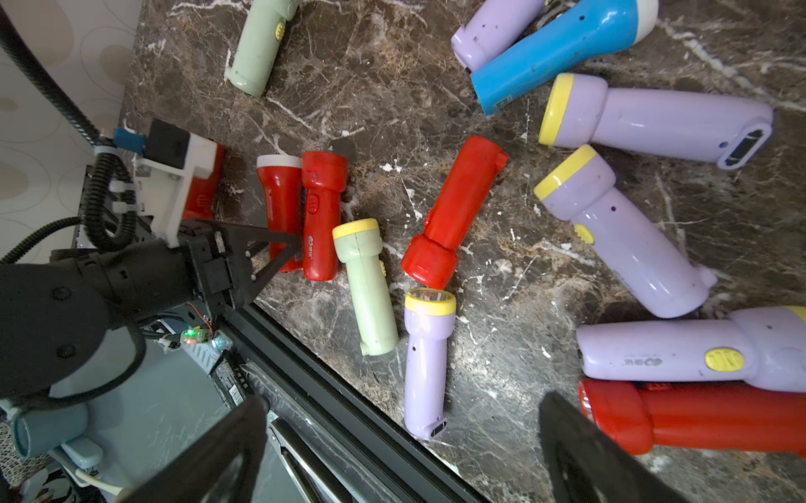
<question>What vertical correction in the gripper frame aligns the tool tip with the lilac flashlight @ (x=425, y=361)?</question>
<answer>It's 10.0 centimeters down in the gripper's frame.</answer>
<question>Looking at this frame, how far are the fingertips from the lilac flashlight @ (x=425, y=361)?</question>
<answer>15.3 centimeters in a straight line.</answer>
